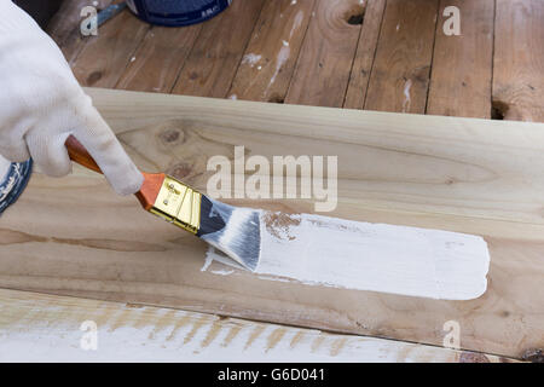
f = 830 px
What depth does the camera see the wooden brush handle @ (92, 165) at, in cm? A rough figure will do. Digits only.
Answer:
62
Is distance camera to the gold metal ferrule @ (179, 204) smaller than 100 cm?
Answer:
Yep.
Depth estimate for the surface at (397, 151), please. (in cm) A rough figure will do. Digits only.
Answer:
72
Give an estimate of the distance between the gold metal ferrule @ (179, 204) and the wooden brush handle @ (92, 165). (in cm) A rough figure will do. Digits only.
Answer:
7
